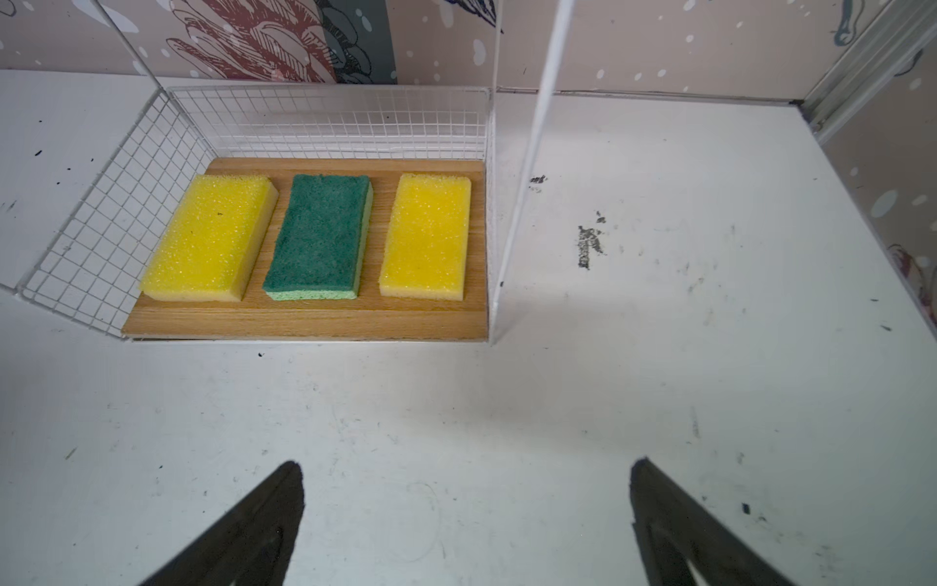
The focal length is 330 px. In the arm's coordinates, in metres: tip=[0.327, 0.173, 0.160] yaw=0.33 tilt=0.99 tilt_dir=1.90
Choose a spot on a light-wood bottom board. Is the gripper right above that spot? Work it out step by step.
Light-wood bottom board: pixel (372, 316)
Spot straight below the gripper: (463, 483)
Gap right in the image ≈ -0.074 m
Gap up in the image ≈ 0.112 m
Image right, in the arm's axes = (cos(yaw), sin(yaw)) = (cos(0.33), sin(0.33)) = (0.946, 0.324)
Image up, in the arm's axes = (-sin(yaw), cos(yaw)) = (-0.324, 0.946)
Move = gap right × image right + gap up × image up = -0.074 × (0.946, 0.324) + 0.112 × (-0.324, 0.946) = (-0.106, 0.082) m
Goal = tip + move = (0.327, 0.173) + (-0.106, 0.082) = (0.221, 0.255) m
Length of the move = √((-0.106)² + 0.082²) = 0.134 m
Lined up (within 0.02 m)? 0.134 ≥ 0.02, so no
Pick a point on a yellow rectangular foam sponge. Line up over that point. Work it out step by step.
Yellow rectangular foam sponge: pixel (203, 259)
Spot straight below the gripper: (463, 483)
Gap right in the image ≈ -0.214 m
Gap up in the image ≈ 0.152 m
Image right, in the arm's axes = (cos(yaw), sin(yaw)) = (cos(0.33), sin(0.33)) = (0.946, 0.324)
Image up, in the arm's axes = (-sin(yaw), cos(yaw)) = (-0.324, 0.946)
Move = gap right × image right + gap up × image up = -0.214 × (0.946, 0.324) + 0.152 × (-0.324, 0.946) = (-0.252, 0.074) m
Goal = tip + move = (0.327, 0.173) + (-0.252, 0.074) = (0.075, 0.247) m
Length of the move = √((-0.252)² + 0.074²) = 0.263 m
Already lined up (within 0.02 m)? 0.263 ≥ 0.02, so no
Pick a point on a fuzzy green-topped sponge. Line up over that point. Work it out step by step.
Fuzzy green-topped sponge: pixel (323, 233)
Spot straight below the gripper: (463, 483)
Gap right in the image ≈ -0.119 m
Gap up in the image ≈ 0.176 m
Image right, in the arm's axes = (cos(yaw), sin(yaw)) = (cos(0.33), sin(0.33)) = (0.946, 0.324)
Image up, in the arm's axes = (-sin(yaw), cos(yaw)) = (-0.324, 0.946)
Move = gap right × image right + gap up × image up = -0.119 × (0.946, 0.324) + 0.176 × (-0.324, 0.946) = (-0.170, 0.128) m
Goal = tip + move = (0.327, 0.173) + (-0.170, 0.128) = (0.157, 0.301) m
Length of the move = √((-0.170)² + 0.128²) = 0.213 m
Already lined up (within 0.02 m)? 0.213 ≥ 0.02, so no
